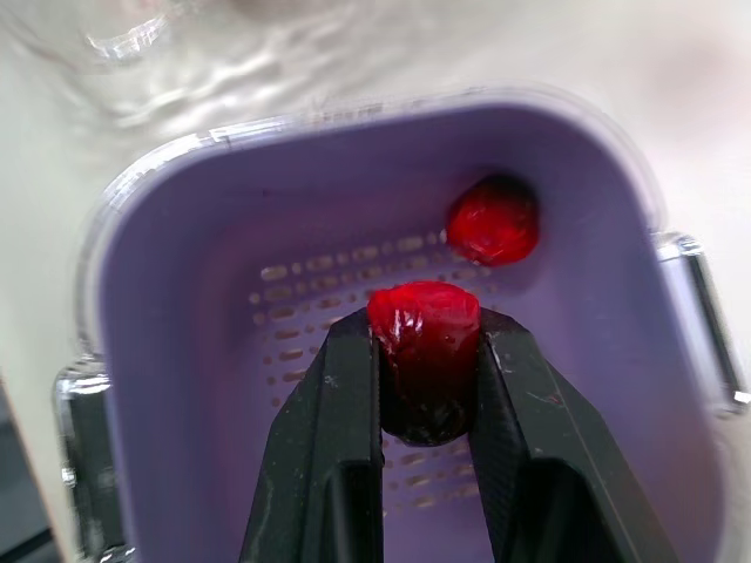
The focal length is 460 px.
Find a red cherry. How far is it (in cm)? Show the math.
Pixel: (494, 222)
Edges: (448, 221), (538, 221)
Apparent span = 538 - 448 = 90 px
Physical span ≈ 2.9 cm
Distance = focal length * physical span / apparent span = 460 * 2.9 / 90 = 14.8 cm
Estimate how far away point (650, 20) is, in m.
0.204
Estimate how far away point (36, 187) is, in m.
0.189
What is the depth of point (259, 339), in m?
0.170
